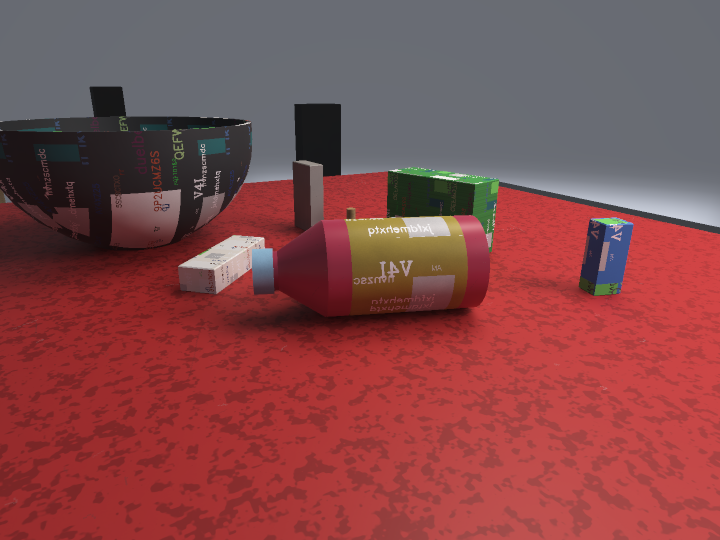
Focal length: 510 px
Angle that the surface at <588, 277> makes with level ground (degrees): 90
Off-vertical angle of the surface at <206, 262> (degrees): 90
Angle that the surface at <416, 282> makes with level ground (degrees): 89
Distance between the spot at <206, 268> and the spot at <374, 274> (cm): 13.7
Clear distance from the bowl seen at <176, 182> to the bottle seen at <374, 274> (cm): 12.3
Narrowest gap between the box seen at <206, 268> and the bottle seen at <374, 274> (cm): 4.3
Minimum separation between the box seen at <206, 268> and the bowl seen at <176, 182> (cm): 3.4
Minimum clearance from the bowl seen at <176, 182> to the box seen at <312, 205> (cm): 4.6
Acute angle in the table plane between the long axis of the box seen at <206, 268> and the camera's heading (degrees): 14
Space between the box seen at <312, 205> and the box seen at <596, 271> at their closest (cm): 26.4
